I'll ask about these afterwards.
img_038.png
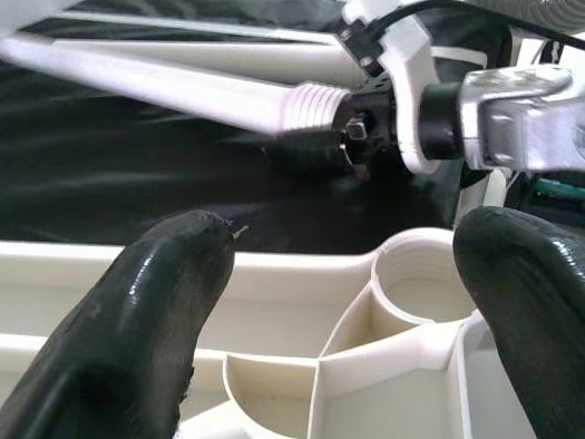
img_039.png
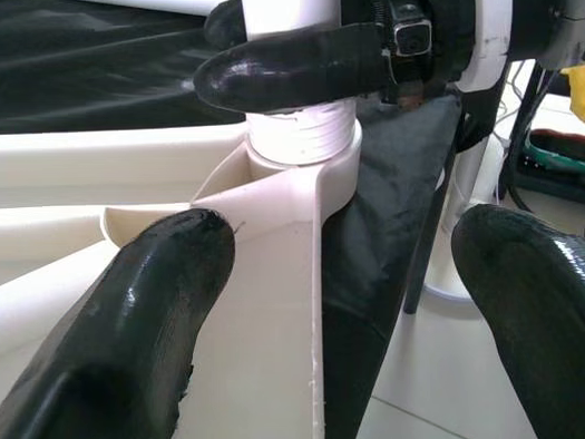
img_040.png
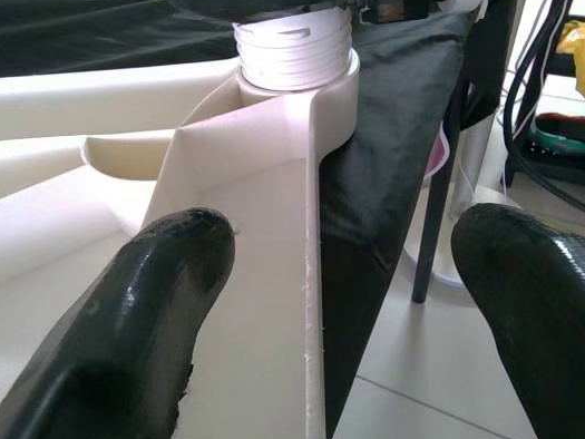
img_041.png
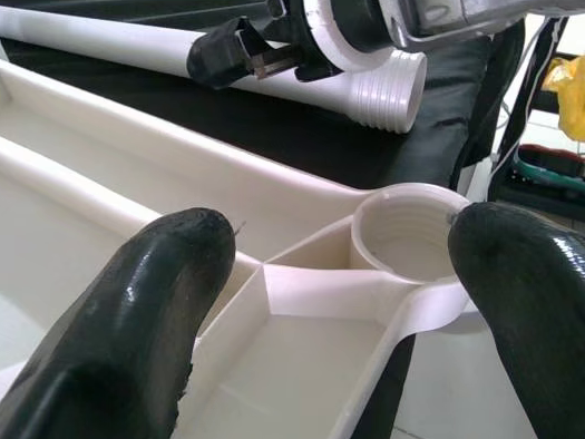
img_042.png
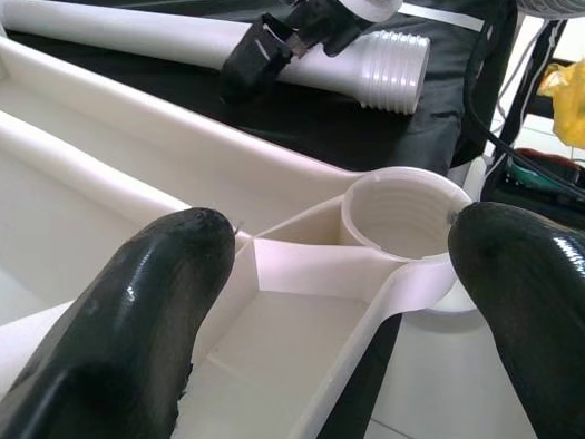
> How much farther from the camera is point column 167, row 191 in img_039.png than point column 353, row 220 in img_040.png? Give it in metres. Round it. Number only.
0.04
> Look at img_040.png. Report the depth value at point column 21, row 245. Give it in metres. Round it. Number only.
0.16
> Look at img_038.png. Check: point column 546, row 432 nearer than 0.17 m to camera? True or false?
true
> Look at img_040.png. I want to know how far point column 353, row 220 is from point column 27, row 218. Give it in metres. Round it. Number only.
0.11
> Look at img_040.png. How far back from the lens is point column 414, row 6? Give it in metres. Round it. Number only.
0.16
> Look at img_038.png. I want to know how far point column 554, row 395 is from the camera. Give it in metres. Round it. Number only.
0.07
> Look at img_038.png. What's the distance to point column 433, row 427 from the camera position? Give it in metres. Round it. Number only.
0.19
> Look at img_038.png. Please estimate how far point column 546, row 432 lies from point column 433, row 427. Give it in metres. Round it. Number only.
0.13
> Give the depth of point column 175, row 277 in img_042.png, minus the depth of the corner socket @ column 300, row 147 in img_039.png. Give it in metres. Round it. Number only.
-0.10
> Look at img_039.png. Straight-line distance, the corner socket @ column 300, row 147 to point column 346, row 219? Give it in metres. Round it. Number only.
0.05
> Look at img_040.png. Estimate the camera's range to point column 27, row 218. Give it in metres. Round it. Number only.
0.15
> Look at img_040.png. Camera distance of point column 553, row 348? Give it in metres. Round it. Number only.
0.07
